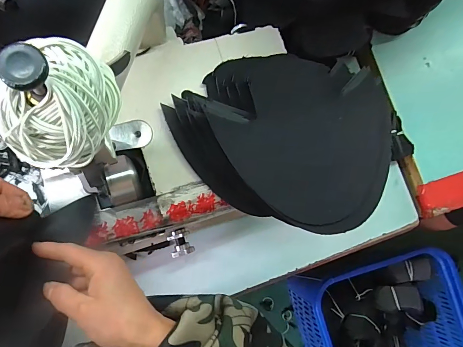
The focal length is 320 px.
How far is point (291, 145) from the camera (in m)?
0.347
